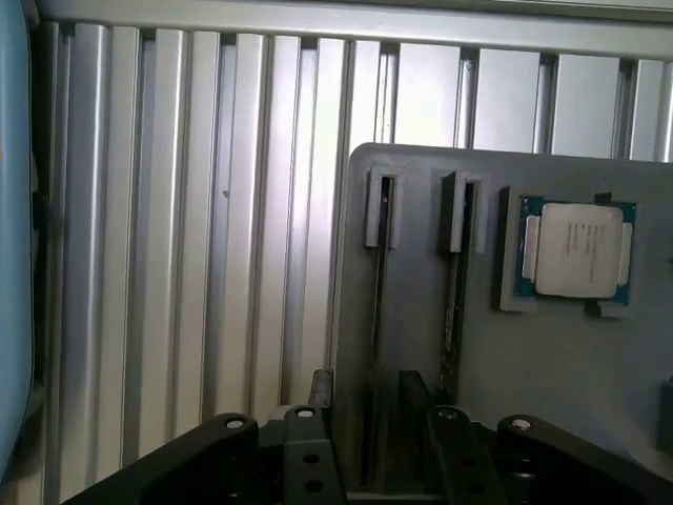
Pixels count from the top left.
Looking through the camera, the point at column 568, row 334 is about 20.1 centimeters away.
The distance from the camera to the point at column 145, row 254 is 20.9 centimeters.
The z-distance from the camera to the point at column 131, row 210 is 20.8 centimeters.
The point at column 17, row 67 is at a depth of 16.7 centimeters.
Straight-line distance, the point at column 231, row 95 to the point at column 145, row 254: 9.1 centimeters.
As far as I can tell, the point at column 203, row 319 is 21.0 centimeters from the camera.
The point at column 624, row 392 appears at a camera distance of 20.3 centimeters.
